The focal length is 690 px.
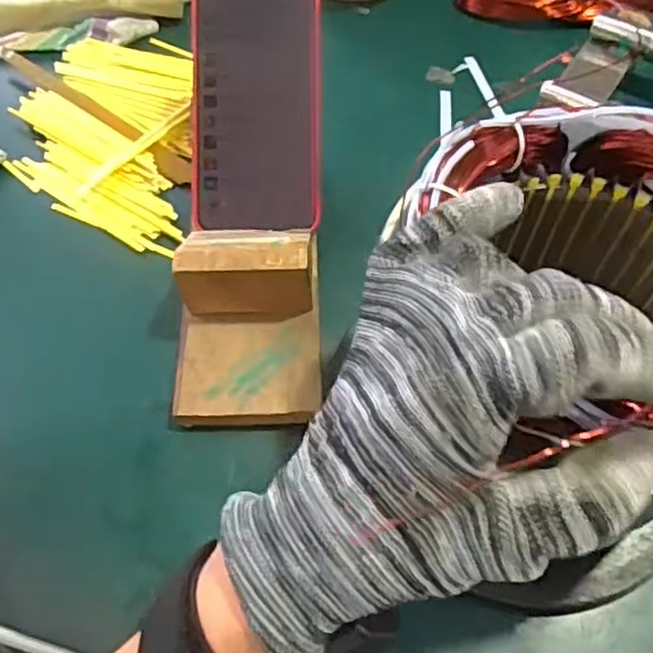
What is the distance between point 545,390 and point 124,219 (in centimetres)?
34.9

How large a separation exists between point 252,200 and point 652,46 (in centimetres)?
31.6

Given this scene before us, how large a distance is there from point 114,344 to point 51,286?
0.065 meters

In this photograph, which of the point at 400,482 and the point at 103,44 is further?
the point at 103,44

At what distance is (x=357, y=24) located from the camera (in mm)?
563

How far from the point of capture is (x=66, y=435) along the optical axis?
15.43 inches

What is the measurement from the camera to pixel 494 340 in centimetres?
19.4

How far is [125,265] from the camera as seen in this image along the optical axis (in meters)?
0.447

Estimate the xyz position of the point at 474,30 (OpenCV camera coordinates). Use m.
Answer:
(0.124, -0.248, 0.564)

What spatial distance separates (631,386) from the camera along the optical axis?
189 millimetres

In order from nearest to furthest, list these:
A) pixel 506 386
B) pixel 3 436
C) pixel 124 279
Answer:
pixel 506 386, pixel 3 436, pixel 124 279

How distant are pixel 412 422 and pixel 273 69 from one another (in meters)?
0.296

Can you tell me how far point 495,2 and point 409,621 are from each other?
0.482m

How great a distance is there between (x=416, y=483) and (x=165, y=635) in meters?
0.095

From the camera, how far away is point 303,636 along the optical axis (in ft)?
0.712

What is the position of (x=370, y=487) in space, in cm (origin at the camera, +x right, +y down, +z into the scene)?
(1.2, 4.5, 20.1)

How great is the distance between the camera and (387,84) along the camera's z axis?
526 millimetres

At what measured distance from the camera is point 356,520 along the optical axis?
20.4 cm

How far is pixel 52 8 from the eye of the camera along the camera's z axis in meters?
0.543

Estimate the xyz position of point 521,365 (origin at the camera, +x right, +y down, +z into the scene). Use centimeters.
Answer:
(5.1, 1.0, 18.6)

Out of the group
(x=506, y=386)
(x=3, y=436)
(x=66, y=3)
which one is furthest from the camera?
(x=66, y=3)

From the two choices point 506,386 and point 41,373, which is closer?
point 506,386

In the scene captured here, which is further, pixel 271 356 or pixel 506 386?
pixel 271 356
